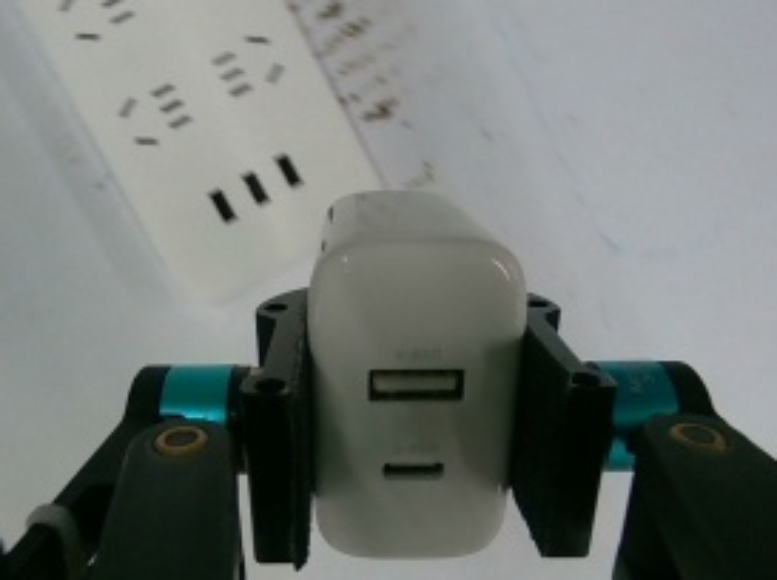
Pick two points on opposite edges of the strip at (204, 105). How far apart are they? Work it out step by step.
Physical span ≈ 8.5 cm
Edge pixels: (105, 161), (306, 48)
Apparent span = sqrt((306 - 105)^2 + (161 - 48)^2) = 231 px
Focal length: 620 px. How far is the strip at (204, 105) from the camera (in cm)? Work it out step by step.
Distance = focal length * physical span / apparent span = 620 * 8.5 / 231 = 22.8 cm
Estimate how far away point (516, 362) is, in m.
0.096
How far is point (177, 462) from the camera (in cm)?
7.0
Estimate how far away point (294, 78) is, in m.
0.231
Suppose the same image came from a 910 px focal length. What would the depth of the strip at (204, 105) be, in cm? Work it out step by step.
Distance = focal length * physical span / apparent span = 910 * 8.5 / 231 = 33.5 cm
